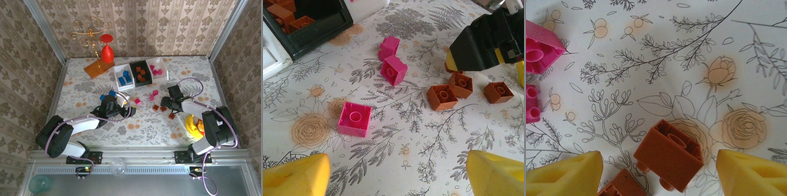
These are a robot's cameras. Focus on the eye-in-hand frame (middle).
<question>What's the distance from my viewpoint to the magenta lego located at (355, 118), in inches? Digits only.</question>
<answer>7.5</answer>
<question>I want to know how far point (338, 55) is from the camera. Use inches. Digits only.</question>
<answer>10.6</answer>
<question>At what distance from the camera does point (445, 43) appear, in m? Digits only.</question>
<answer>0.361</answer>
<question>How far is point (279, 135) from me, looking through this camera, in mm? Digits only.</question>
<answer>181</answer>
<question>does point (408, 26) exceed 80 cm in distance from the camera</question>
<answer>no</answer>
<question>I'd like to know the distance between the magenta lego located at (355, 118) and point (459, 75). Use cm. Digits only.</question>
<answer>17.9</answer>
